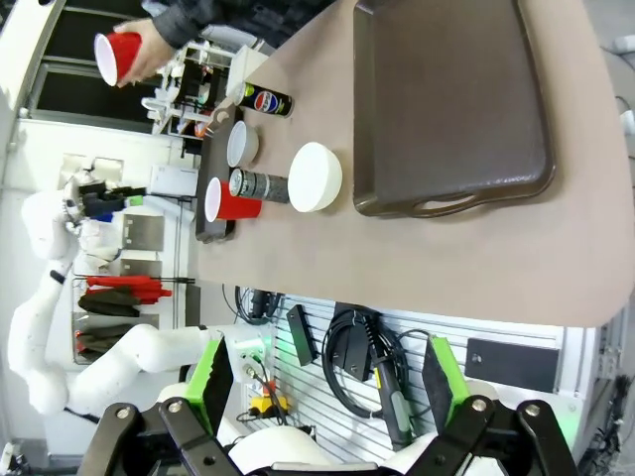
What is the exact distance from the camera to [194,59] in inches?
111.58

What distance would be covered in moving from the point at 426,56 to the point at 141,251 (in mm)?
4004

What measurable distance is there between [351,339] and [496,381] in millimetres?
328

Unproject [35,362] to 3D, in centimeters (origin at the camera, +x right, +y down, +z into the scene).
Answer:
(-71.7, 29.1, 66.1)

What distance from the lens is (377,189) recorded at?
501 millimetres

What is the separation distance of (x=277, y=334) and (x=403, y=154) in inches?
27.49

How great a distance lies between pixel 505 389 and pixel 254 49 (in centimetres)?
311.7

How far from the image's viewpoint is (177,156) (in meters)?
3.798

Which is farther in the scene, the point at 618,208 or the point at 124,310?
the point at 124,310

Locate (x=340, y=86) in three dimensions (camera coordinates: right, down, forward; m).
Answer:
(0.032, -0.278, 0.589)

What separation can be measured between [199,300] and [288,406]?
137.58 inches

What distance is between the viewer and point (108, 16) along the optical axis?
119.64 inches

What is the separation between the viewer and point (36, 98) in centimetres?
269.8

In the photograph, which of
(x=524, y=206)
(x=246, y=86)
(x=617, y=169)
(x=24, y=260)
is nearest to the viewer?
(x=617, y=169)

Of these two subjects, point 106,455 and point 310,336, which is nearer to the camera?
point 106,455

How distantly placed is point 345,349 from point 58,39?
14.342 ft

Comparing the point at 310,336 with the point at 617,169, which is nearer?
the point at 617,169

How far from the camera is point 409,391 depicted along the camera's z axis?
0.611 metres

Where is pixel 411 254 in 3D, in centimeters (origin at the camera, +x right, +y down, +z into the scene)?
(11.4, 1.1, 45.2)

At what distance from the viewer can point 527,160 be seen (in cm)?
32.3

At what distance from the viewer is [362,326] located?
0.700 metres

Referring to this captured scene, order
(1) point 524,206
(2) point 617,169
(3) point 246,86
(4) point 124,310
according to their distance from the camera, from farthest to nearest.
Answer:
(4) point 124,310 > (3) point 246,86 > (1) point 524,206 > (2) point 617,169

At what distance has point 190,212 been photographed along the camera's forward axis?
4.097 m
